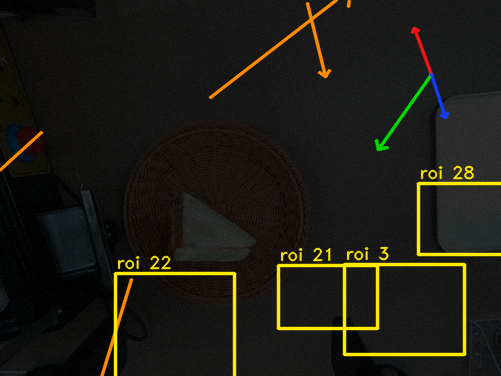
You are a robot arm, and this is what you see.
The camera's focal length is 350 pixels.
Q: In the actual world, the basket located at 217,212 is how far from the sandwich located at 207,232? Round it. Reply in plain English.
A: Estimated: 6 cm.
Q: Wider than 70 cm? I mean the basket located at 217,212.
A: no
